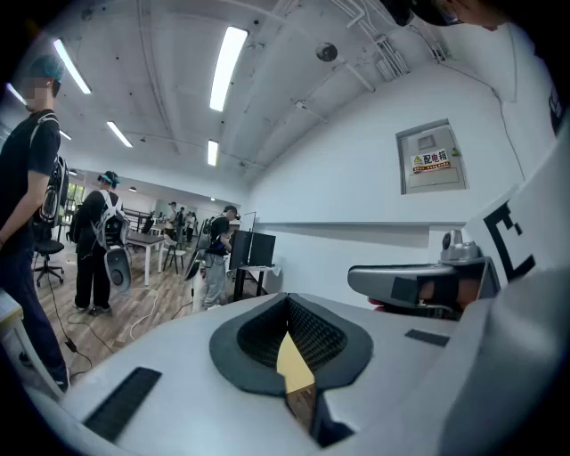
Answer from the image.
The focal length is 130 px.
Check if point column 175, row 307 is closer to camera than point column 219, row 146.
yes
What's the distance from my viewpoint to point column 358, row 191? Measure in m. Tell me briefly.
1.12 m.
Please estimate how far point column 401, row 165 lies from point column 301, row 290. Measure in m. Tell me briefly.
Straight line: 1.77 m.
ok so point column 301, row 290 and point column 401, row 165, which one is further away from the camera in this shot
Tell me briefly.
Point column 301, row 290 is the farther one.
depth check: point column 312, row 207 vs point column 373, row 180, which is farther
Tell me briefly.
The more distant is point column 312, row 207.
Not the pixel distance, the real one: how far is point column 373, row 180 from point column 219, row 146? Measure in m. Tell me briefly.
approx 3.86 m
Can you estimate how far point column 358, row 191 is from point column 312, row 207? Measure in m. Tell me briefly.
Looks like 0.63 m.
